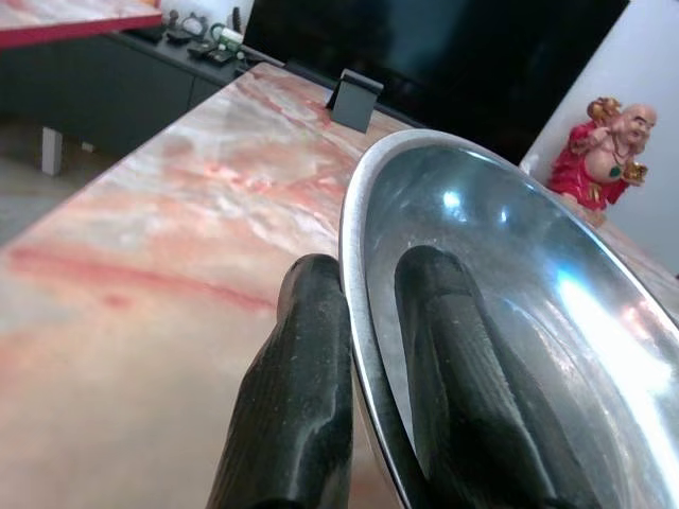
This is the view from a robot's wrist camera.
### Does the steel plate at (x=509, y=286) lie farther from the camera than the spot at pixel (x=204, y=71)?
No.

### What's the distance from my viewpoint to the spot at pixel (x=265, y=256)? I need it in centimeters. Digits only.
30.6

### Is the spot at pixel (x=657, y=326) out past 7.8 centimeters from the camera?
Yes.

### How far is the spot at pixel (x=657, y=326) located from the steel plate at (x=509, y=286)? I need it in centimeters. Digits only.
6.8

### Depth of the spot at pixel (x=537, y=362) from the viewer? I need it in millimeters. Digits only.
176

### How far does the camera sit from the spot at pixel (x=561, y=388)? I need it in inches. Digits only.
6.8

